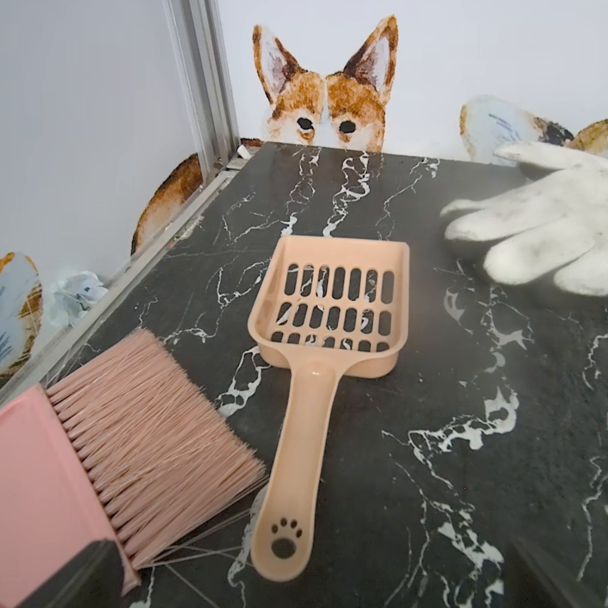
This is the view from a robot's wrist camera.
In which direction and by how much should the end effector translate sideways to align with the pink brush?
From here, 102 millimeters to the left.

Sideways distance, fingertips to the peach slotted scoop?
Just about 3 millimeters to the left.

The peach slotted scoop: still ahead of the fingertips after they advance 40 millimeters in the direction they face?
Yes.

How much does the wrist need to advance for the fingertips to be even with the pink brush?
About 82 millimeters, forward only.

